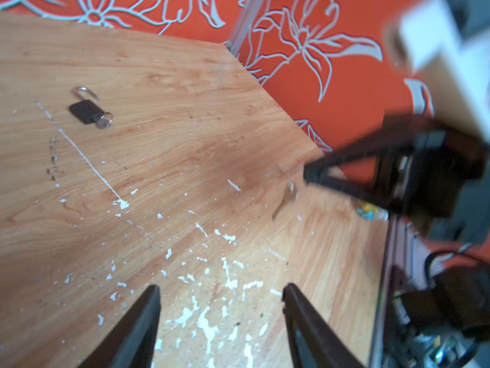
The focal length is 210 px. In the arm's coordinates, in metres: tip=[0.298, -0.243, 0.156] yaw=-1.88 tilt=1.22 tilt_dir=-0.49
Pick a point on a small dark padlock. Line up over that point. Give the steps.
Small dark padlock: pixel (85, 110)
Where the gripper would land: (149, 333)
Offset right in the picture ≈ -0.137 m
Offset up in the picture ≈ 0.224 m
Picture right, in the arm's axes = (cos(yaw), sin(yaw)) = (cos(-1.88), sin(-1.88)) = (-0.304, -0.953)
Picture up, in the arm's axes = (-sin(yaw), cos(yaw)) = (0.953, -0.304)
Move = offset right × picture right + offset up × picture up = -0.137 × (-0.304, -0.953) + 0.224 × (0.953, -0.304) = (0.255, 0.062) m
New position = tip + move = (0.298, -0.243) + (0.255, 0.062) = (0.553, -0.181) m
Length of the move = √(0.255² + 0.062²) = 0.262 m
Lined up already (within 0.02 m)? 0.262 ≥ 0.02, so no
